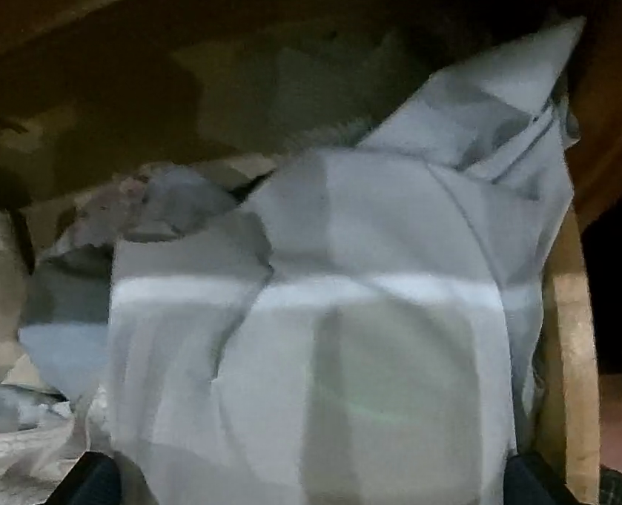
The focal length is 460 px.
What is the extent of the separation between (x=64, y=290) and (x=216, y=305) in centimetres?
7.4

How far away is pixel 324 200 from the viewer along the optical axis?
0.102 metres

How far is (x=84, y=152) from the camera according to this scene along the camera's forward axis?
220mm

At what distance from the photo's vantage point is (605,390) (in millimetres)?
366

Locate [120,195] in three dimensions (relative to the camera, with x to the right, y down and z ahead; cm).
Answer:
(-7.4, -2.4, 16.7)

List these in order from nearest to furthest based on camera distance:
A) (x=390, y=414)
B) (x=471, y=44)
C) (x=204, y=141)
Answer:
(x=390, y=414) → (x=471, y=44) → (x=204, y=141)

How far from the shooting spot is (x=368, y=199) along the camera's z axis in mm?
101

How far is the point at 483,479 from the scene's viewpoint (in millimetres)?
93

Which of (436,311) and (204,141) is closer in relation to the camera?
(436,311)

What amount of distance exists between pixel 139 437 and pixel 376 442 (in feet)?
0.187

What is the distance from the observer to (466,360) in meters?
0.096

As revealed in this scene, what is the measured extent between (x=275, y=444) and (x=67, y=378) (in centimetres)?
8.1

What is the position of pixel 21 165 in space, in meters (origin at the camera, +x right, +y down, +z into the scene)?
(-0.170, -0.058, 0.229)

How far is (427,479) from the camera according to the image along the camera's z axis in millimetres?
92

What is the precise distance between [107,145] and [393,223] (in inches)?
7.01

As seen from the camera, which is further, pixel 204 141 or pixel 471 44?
pixel 204 141

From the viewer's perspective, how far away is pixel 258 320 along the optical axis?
9.8cm
